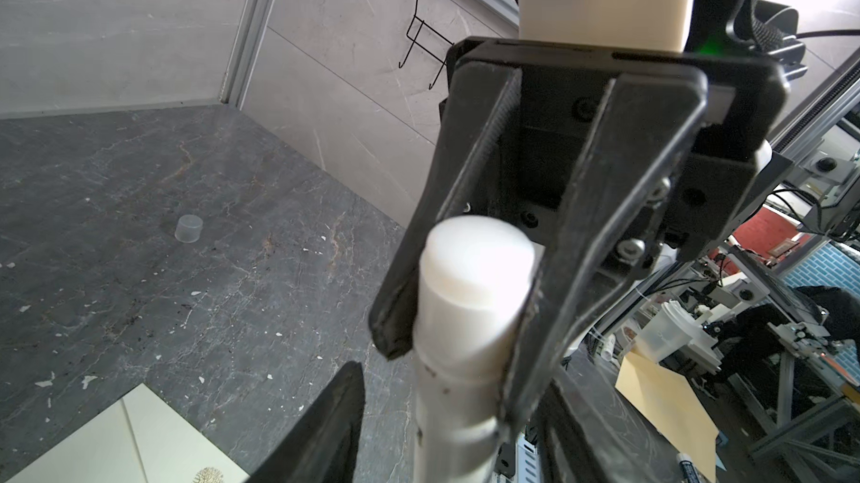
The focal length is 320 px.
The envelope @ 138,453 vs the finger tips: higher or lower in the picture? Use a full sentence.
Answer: The envelope @ 138,453 is lower in the picture.
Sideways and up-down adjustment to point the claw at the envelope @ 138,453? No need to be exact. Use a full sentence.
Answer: Aligning the claw with the envelope @ 138,453 in the gripper frame takes 25cm left and 20cm down.
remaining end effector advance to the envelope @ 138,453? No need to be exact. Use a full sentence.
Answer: In the pointing direction, the distance still to close between the jaws and the envelope @ 138,453 is 9cm.
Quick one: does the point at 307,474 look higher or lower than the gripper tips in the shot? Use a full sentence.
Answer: In the shot, the point at 307,474 appears lower than the gripper tips.
